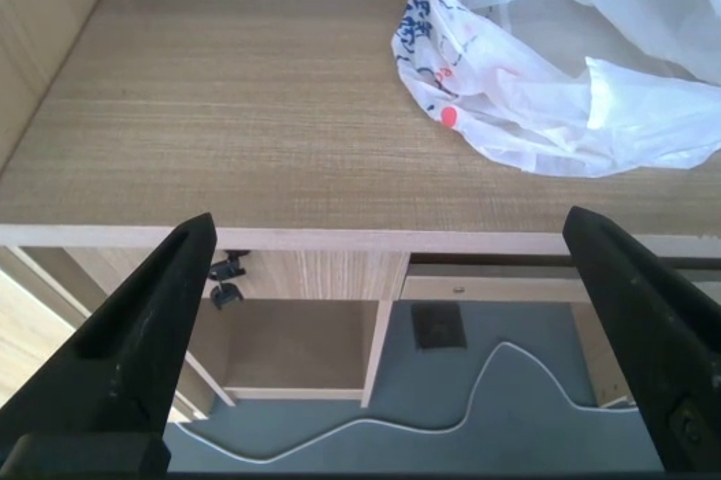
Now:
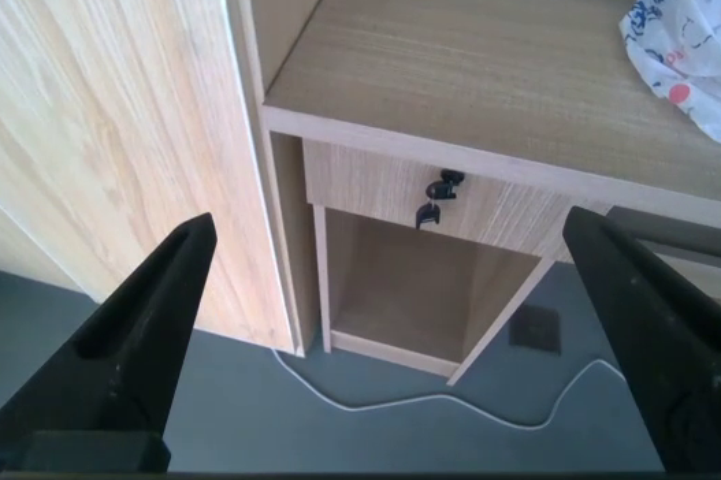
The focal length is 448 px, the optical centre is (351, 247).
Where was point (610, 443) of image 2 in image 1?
[528, 424]
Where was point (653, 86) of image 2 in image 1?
[427, 110]
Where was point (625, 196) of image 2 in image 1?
[411, 243]
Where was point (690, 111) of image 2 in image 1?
[463, 133]
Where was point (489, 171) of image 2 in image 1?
[262, 245]
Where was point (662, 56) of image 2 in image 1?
[434, 75]
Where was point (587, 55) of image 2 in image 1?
[363, 83]
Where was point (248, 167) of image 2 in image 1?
[4, 285]
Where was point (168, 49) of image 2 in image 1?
out of view
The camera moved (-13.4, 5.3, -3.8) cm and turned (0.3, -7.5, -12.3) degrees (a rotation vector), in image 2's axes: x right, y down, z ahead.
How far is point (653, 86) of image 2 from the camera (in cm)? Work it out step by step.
Match in image 1: (427, 110)
Lens distortion: small
Corrected for the turn = (427, 110) rotated by (-0.3, 7.5, 12.3) degrees = (517, 134)
Parallax in x = 517 - 653 = -136 px
Pixels from centre = 517 - 351 = 166 px
Depth = (focal length × move right - pixels from centre × move ahead) / parallax = (448 × (-13.4) - 166 × (-3.8)) / (-136) = (-6003.2 - (-630.8)) / (-136) = -5372.4 / (-136) = 39.5 cm
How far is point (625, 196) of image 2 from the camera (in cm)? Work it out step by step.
Match in image 1: (411, 243)
Lens distortion: small
Corrected for the turn = (411, 243) rotated by (-0.3, 7.5, 12.3) degrees = (471, 265)
Parallax in x = 471 - 625 = -154 px
Pixels from centre = 471 - 351 = 120 px
Depth = (focal length × move right - pixels from centre × move ahead) / parallax = (448 × (-13.4) - 120 × (-3.8)) / (-154) = (-6003.2 - (-456)) / (-154) = -5547.2 / (-154) = 36.0 cm
